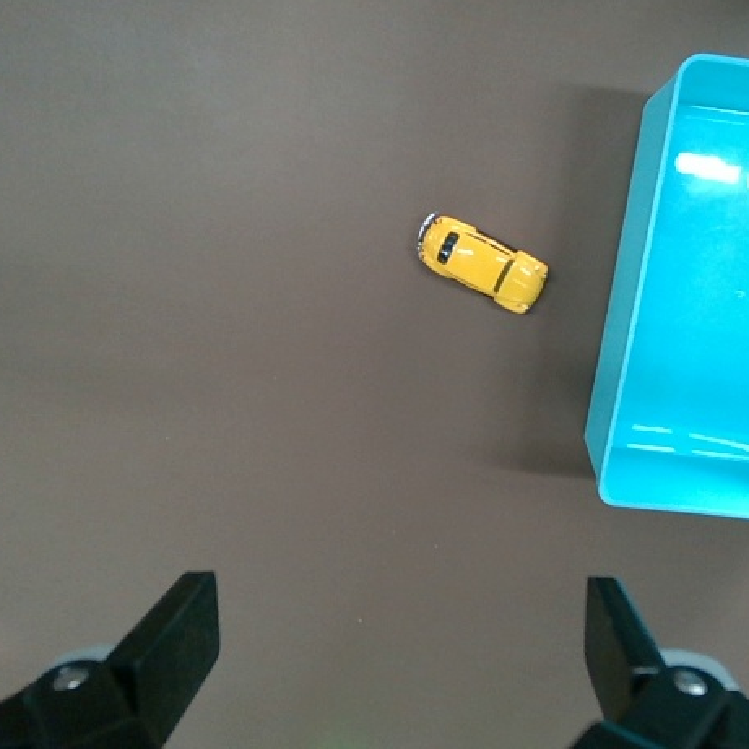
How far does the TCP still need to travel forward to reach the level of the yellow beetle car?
Roughly 0.354 m.
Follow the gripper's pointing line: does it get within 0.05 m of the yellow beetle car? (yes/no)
No.
